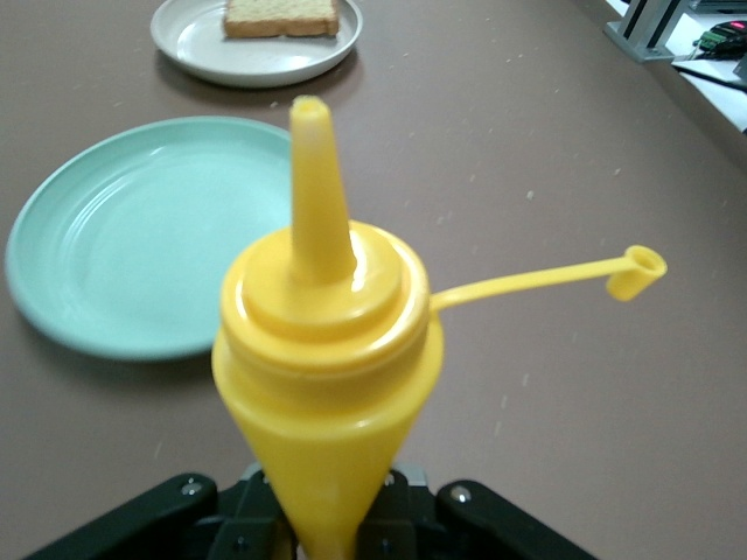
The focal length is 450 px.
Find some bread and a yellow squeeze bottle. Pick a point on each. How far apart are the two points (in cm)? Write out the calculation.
Bread: pixel (250, 18), depth: about 44.4 cm
Yellow squeeze bottle: pixel (328, 350), depth: about 7.8 cm
Gap in the image plane: about 29.7 cm
Depth gap = 44.4 - 7.8 = 36.6 cm
Straight-line distance = sqrt(gap in the image plane^2 + depth gap^2) = sqrt(29.7^2 + 36.6^2) = 47.1 cm
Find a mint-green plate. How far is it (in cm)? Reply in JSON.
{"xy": [125, 242], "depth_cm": 29.6}
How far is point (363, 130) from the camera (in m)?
0.387
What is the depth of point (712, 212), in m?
0.349
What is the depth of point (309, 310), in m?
0.079
